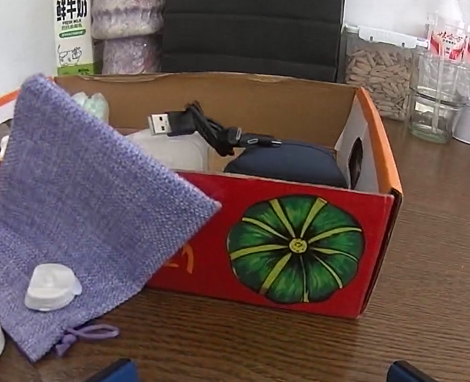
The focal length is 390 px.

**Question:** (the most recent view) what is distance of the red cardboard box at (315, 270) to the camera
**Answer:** 167 mm

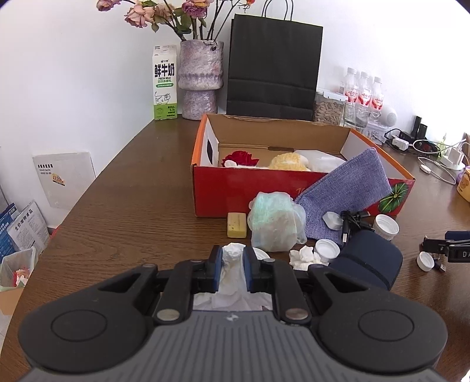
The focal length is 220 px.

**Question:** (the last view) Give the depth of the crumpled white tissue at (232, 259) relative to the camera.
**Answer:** 132 mm

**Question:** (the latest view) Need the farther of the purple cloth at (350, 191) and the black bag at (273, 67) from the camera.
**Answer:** the black bag

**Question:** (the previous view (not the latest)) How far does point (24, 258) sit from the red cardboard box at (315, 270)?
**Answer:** 154 mm

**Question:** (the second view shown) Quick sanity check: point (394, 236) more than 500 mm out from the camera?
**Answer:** no

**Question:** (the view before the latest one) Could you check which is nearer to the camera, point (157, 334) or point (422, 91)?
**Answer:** point (157, 334)

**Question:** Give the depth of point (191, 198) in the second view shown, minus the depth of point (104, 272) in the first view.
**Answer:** 110 mm

